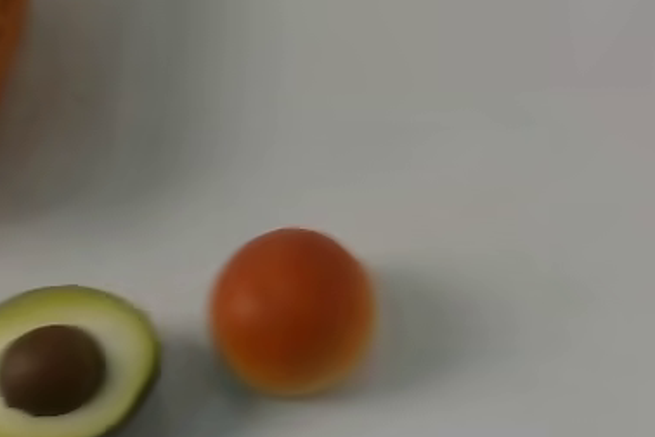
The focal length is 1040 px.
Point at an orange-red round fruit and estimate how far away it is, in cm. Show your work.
Location: (291, 311)
Edges: (233, 372), (352, 253)
Apparent size = sqrt((352 - 233)**2 + (372 - 253)**2) = 168 px
Actual size ~ 6.6 cm
Depth = focal length * actual size / apparent size = 1040 * 6.6 / 168 = 40.9 cm
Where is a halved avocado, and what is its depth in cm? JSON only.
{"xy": [40, 370], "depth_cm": 38.2}
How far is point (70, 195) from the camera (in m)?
0.476
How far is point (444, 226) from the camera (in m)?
0.471
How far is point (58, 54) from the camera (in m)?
0.519
